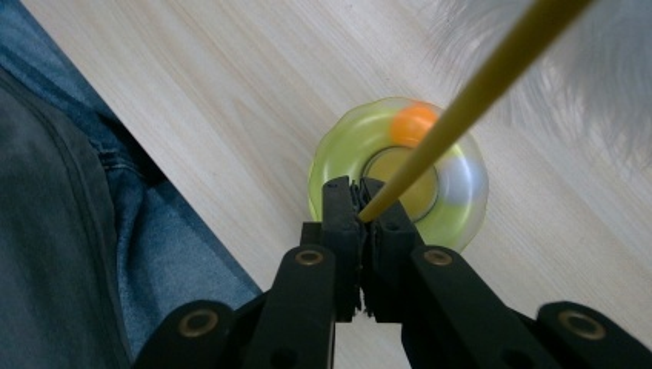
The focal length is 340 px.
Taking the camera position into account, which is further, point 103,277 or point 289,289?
point 103,277

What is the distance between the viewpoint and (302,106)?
0.21m

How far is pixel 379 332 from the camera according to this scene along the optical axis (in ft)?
0.67

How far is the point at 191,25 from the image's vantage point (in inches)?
8.61

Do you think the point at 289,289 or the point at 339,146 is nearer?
the point at 289,289

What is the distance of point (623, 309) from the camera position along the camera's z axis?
0.663 feet

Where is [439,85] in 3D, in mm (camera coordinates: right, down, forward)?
(72, -63, 213)

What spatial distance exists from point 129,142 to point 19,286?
0.13 meters

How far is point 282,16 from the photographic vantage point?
0.22 metres

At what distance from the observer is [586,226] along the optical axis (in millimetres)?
206

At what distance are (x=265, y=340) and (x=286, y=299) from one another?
10mm

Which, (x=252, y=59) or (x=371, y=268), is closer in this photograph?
(x=371, y=268)

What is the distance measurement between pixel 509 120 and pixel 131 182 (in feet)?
0.91

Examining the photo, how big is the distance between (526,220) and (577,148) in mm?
56

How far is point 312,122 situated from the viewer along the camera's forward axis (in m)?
0.21

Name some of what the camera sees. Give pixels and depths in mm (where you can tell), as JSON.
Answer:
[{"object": "orange ball", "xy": [415, 122], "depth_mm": 162}, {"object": "pale feather", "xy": [608, 85], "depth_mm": 211}, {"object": "thin yellow stick", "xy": [469, 96]}]

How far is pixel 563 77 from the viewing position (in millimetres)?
212

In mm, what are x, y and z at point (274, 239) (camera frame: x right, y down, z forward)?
(-32, 34, 209)
